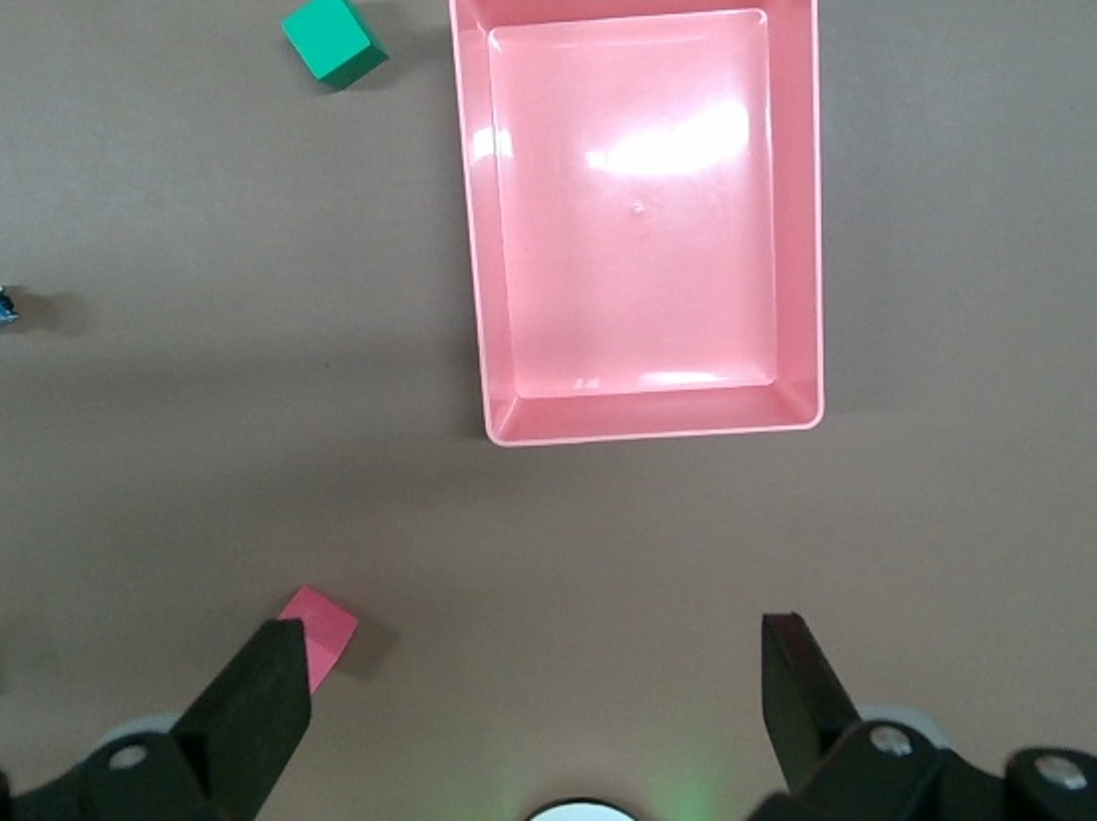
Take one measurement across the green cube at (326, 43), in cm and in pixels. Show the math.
True span ≈ 5.1 cm
Opposite edges: (304, 59), (362, 20)
Apparent span = √((362 − 304)² + (59 − 20)²) = 70 px
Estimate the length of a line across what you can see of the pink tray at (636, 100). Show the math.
True span ≈ 24.6 cm
Opposite edges: (469, 214), (818, 189)
Apparent span = √((818 − 469)² + (214 − 189)²) = 350 px
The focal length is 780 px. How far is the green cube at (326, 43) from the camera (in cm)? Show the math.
Distance = focal length × true span / apparent span = 780 × 5.1 / 70 = 56.8 cm
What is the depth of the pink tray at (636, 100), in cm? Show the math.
Distance = focal length × true span / apparent span = 780 × 24.6 / 350 = 54.8 cm
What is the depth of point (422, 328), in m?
0.643
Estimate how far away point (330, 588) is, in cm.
68.7
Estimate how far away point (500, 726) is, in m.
0.707
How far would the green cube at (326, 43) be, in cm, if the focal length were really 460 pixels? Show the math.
Distance = focal length × true span / apparent span = 460 × 5.1 / 70 = 33.5 cm
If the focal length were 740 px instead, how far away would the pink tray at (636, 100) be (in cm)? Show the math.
Distance = focal length × true span / apparent span = 740 × 24.6 / 350 = 52.0 cm
